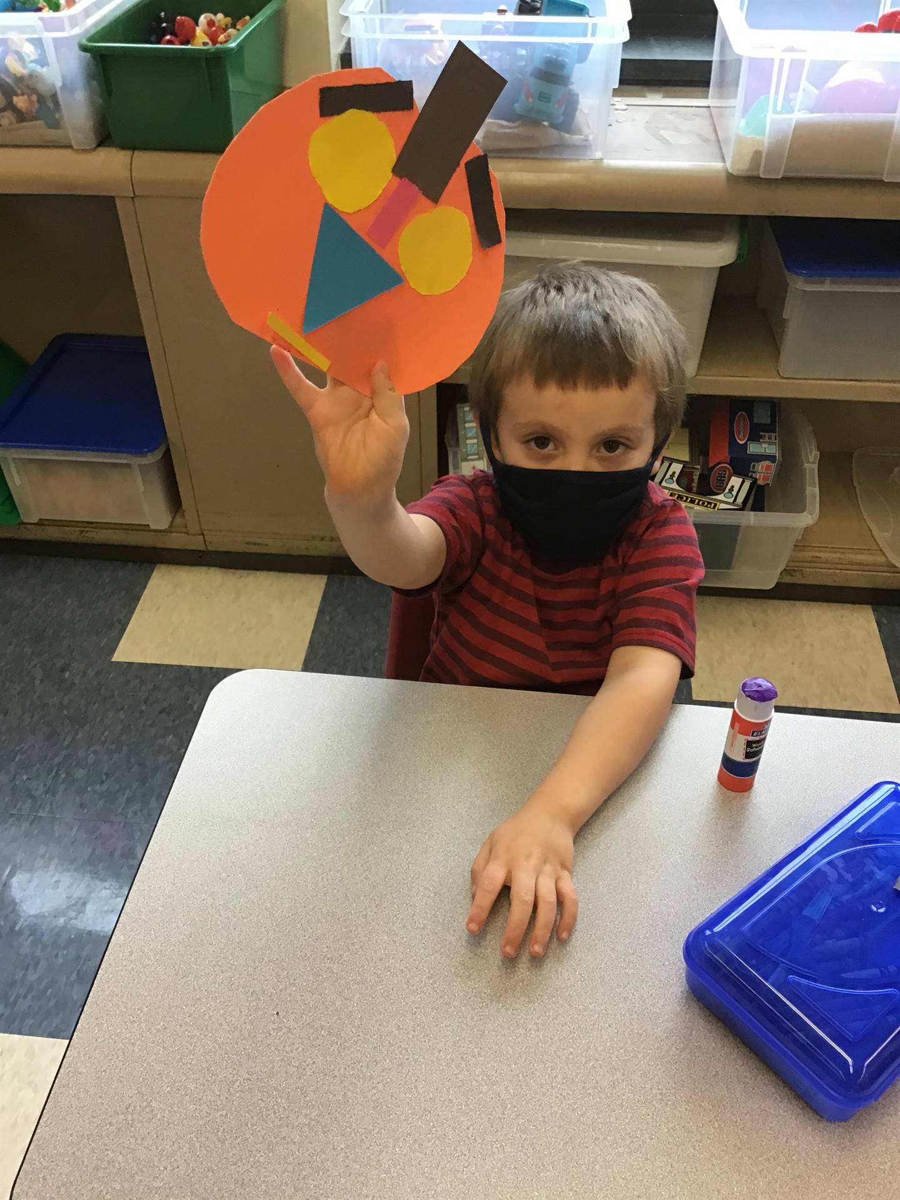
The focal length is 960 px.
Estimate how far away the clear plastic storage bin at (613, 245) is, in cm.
139.6
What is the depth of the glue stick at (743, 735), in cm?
65.3
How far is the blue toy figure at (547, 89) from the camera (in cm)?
128.4
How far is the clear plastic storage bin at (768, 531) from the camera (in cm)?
167.2
